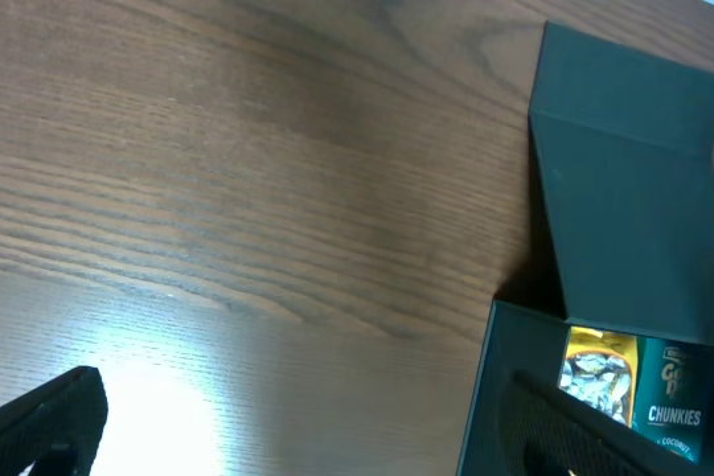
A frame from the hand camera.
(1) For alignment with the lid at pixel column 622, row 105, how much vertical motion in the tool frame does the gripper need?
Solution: up 0.5 inches
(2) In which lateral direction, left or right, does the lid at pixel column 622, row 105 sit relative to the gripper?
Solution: right
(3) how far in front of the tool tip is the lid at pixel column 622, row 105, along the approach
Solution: roughly 12.9 inches
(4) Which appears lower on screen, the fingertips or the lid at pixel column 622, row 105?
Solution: the fingertips
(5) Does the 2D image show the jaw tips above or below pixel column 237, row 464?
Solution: above
